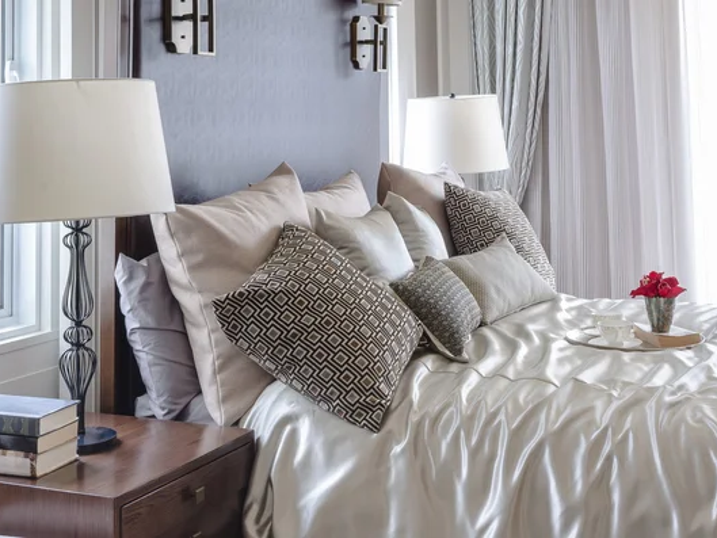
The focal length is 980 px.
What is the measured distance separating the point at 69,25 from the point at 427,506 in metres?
1.44

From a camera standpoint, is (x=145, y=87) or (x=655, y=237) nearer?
(x=145, y=87)

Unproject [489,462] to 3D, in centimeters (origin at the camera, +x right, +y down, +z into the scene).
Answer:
(29, 42, 214)

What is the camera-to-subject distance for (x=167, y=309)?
8.16 ft

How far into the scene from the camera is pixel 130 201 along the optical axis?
6.57 ft

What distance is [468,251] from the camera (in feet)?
11.9

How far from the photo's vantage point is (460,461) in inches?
84.9

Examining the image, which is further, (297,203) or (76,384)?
(297,203)

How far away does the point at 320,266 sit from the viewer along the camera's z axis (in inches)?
96.7

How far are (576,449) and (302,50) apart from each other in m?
2.02

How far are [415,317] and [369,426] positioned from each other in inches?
18.6

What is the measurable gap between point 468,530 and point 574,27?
11.6 feet

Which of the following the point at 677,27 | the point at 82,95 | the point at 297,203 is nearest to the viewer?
the point at 82,95

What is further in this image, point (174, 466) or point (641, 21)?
point (641, 21)

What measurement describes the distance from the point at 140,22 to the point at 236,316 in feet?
2.99

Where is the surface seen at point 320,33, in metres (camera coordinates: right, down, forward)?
(-0.14, -0.90, 3.73)

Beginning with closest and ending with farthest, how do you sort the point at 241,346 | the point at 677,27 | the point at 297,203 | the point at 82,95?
1. the point at 82,95
2. the point at 241,346
3. the point at 297,203
4. the point at 677,27

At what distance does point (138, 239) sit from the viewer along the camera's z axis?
2.63 m

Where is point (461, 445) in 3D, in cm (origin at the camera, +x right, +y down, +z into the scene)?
(23, 39, 217)

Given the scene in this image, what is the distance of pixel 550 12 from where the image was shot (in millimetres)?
5070

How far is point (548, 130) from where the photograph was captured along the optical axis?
16.9 feet

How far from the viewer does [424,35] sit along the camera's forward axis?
16.6ft

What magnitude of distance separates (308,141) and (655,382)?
67.8 inches
